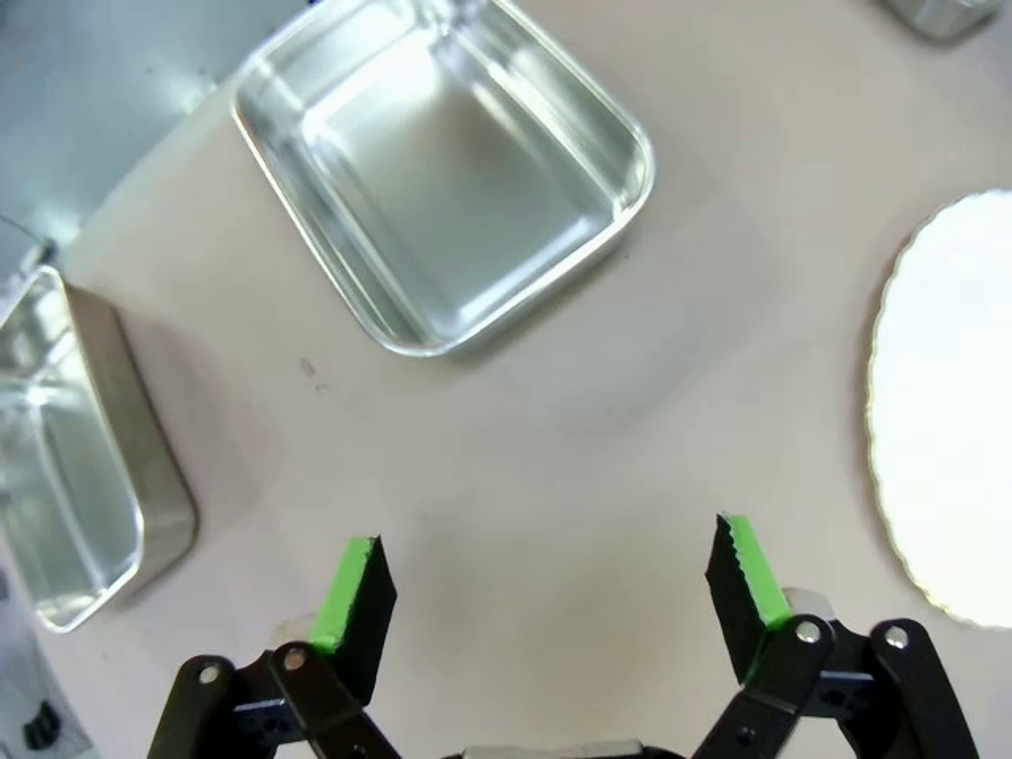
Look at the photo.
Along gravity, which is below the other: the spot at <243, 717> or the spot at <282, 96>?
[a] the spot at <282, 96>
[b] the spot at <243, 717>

[a]

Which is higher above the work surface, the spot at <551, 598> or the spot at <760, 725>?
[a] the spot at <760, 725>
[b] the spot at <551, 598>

[a]

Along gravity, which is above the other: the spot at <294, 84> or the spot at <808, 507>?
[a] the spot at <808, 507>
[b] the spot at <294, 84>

[b]

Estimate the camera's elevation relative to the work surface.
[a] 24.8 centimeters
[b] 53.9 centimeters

[a]

